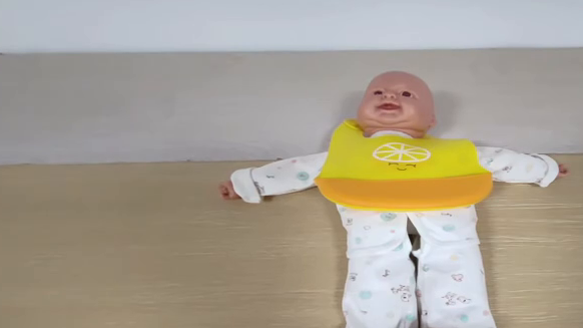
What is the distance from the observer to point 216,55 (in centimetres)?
90.1

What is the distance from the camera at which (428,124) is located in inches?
17.62

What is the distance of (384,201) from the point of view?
0.346 m

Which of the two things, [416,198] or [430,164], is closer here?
[416,198]

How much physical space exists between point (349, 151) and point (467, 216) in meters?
0.196

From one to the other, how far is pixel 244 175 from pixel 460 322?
38.0 centimetres

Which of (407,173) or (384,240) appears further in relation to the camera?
(407,173)

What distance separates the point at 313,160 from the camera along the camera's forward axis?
499mm

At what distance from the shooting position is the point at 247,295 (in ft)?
1.289

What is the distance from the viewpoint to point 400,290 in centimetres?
28.7

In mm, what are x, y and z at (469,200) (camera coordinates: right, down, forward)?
(200, 46, 328)

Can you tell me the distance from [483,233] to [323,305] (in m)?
0.241

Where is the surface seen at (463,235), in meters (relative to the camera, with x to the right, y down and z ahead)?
(0.180, 0.095, 0.300)

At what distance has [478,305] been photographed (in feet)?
0.838

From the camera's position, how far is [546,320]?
0.790 feet

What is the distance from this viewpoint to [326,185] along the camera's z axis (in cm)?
38.2

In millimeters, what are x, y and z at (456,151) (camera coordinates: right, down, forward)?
(206, -31, 387)

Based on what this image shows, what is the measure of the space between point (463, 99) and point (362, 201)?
0.382 metres

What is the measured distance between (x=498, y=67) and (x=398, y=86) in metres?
0.330

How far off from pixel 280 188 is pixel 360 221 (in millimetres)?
159

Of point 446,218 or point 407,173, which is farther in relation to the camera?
point 407,173
